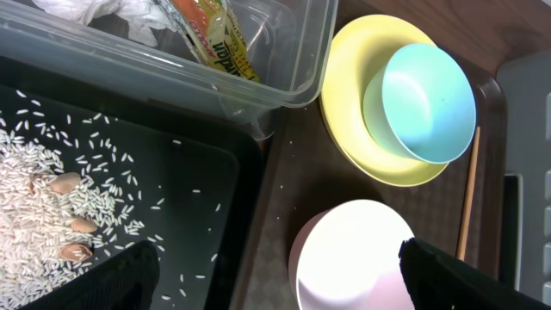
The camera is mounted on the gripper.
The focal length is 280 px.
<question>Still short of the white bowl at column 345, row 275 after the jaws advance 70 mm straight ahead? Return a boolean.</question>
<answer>true</answer>
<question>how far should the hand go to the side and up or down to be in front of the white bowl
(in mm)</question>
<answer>right by 65 mm, then down by 145 mm</answer>
